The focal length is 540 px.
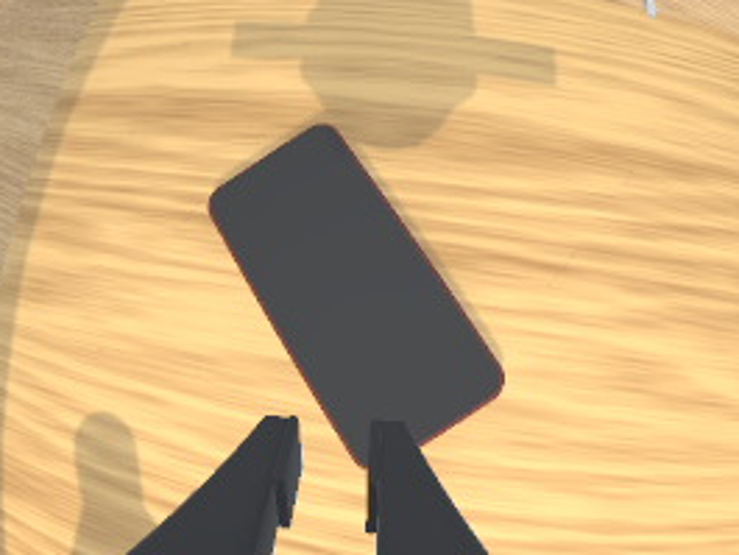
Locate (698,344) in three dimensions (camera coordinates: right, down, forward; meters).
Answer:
(0.147, 0.029, 0.206)

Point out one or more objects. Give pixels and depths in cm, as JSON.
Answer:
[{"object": "phone", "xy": [352, 294], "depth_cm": 22.2}]

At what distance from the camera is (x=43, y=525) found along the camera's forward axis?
22.5cm

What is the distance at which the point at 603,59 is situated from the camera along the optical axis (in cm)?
24.1

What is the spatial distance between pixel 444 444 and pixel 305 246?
10.3 centimetres

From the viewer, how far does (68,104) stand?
0.279 m

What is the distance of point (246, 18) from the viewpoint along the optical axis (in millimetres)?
273

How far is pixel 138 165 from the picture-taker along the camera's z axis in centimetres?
26.0

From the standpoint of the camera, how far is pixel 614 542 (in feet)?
0.634

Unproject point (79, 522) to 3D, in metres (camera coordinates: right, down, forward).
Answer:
(-0.146, 0.123, 0.223)

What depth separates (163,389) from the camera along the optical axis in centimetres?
23.2

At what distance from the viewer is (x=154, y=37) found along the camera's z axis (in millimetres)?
280
